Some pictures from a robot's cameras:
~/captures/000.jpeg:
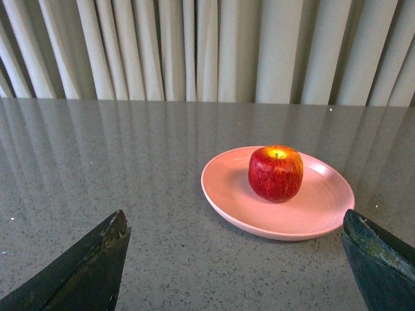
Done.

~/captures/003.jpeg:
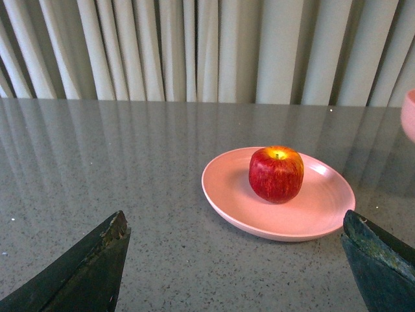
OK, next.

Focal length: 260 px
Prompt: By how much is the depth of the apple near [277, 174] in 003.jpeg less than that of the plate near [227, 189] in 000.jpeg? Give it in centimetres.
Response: 6 centimetres.

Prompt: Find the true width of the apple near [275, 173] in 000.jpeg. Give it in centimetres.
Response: 7 centimetres.

